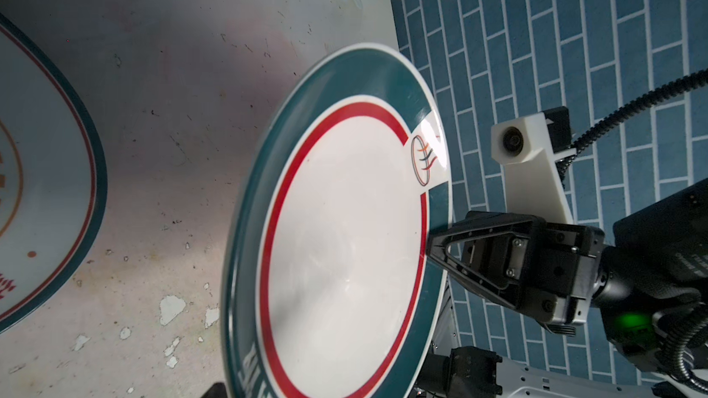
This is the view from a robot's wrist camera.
Operator: Would shoving the round white lettered plate at (22, 154) rightward bring it closer to the middle of the picture?
Robot: Yes
Operator: Want the round white lettered plate at (22, 154) closer to the image centre? Push it from which side, left or right?
Robot: Left
